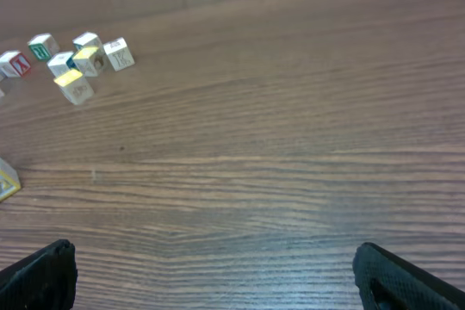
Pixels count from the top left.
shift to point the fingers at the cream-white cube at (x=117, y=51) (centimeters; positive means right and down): (-14.4, -4.1)
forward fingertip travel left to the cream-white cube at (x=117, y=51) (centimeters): 33.1
